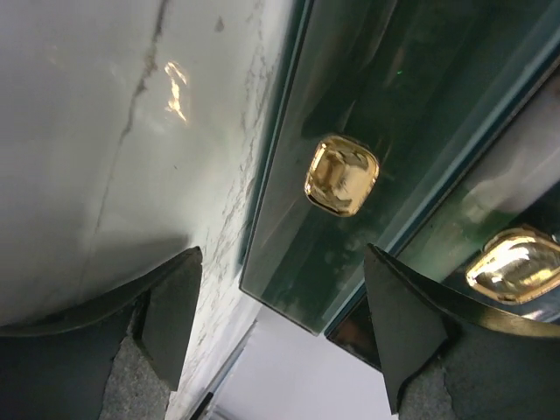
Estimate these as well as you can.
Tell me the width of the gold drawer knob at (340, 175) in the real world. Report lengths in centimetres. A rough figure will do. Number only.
3
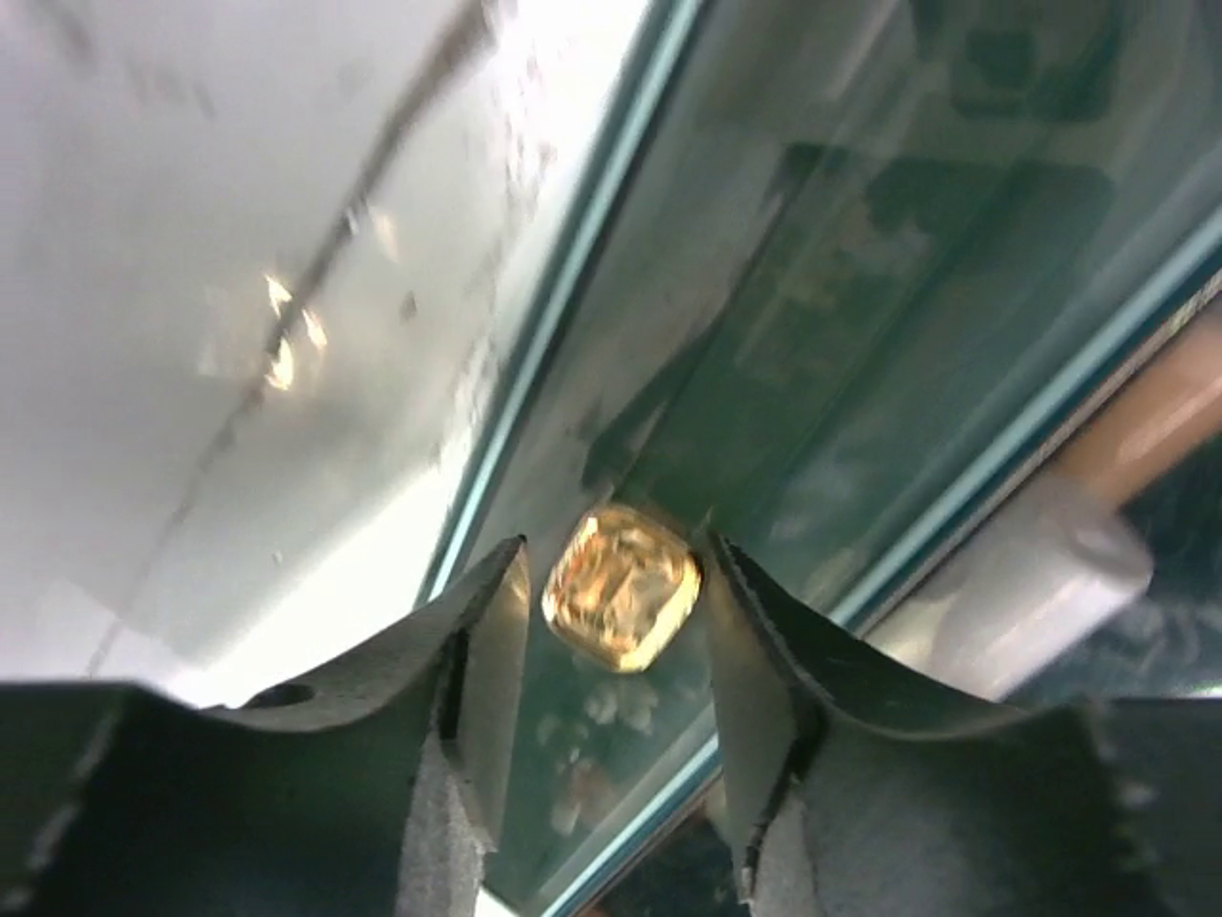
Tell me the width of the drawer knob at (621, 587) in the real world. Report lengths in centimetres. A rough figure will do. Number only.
3
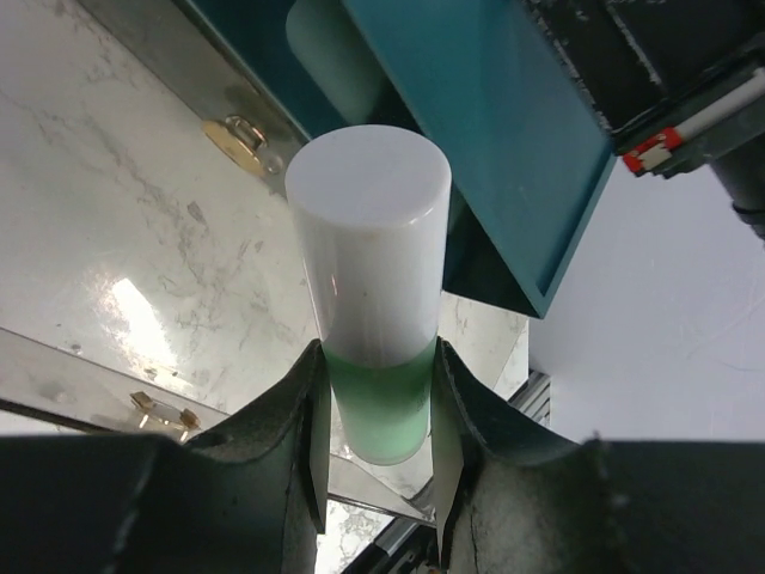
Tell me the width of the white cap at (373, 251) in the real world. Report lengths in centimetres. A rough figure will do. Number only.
3
